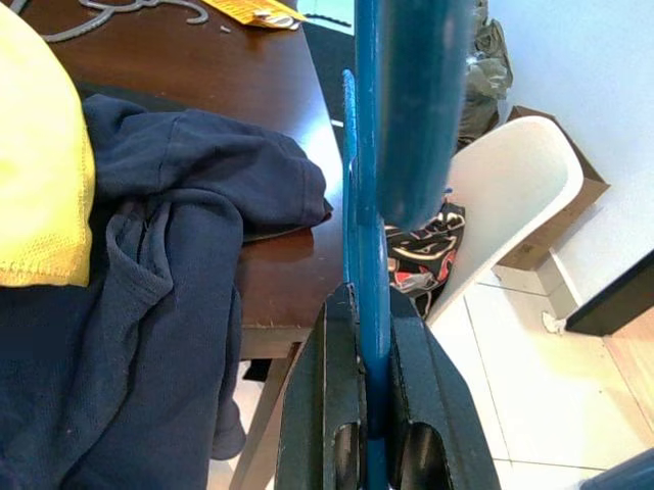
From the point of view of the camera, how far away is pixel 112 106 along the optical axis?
29.2 cm

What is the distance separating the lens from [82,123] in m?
0.247

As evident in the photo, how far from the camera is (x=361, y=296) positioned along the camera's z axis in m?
0.077

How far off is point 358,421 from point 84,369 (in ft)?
0.584

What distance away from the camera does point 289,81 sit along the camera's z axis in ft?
1.691

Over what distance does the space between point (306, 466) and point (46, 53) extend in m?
0.313

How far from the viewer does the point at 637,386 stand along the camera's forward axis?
51.15 inches

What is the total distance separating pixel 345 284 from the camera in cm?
9.9

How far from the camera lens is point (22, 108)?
0.224m

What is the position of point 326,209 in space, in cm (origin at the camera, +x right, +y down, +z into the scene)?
(0.1, -2.5, 34.0)

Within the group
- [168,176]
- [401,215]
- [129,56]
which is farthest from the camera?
[129,56]

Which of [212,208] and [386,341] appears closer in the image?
[386,341]

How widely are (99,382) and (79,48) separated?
1.294 ft

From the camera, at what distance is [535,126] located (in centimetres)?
58.6

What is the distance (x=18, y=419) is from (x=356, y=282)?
0.635 feet

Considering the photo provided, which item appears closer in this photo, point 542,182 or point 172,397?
point 172,397

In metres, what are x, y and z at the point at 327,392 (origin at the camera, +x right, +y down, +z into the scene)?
(0.000, 0.025, 0.069)

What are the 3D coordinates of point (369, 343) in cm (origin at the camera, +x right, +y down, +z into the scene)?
(0.8, 1.9, 7.6)

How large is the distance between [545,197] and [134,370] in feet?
1.533

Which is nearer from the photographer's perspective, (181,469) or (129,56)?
(181,469)

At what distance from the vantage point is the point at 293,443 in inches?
2.51

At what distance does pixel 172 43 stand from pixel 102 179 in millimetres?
340

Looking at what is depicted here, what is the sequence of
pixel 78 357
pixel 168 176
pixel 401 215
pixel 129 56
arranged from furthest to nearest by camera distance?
pixel 129 56, pixel 168 176, pixel 78 357, pixel 401 215
